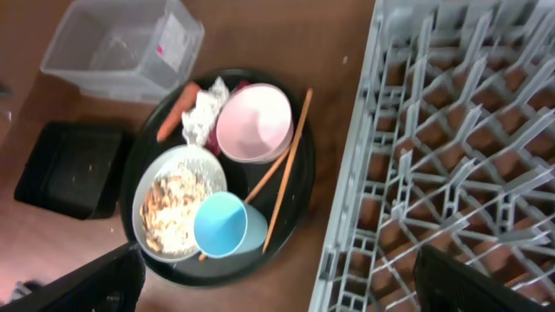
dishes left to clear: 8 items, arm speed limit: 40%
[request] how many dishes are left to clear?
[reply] There are 8 items left to clear.
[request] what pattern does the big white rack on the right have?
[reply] It has a crisscross lattice of bars with open gaps between them.
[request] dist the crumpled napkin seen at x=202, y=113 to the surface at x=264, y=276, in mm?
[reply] Approximately 289 mm.
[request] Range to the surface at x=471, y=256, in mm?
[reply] Approximately 298 mm.
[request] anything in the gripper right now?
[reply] no, nothing
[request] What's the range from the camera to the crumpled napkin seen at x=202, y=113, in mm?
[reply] Approximately 497 mm.
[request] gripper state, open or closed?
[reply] open
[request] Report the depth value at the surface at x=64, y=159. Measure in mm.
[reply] Approximately 638 mm.
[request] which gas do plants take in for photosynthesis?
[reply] carbon dioxide
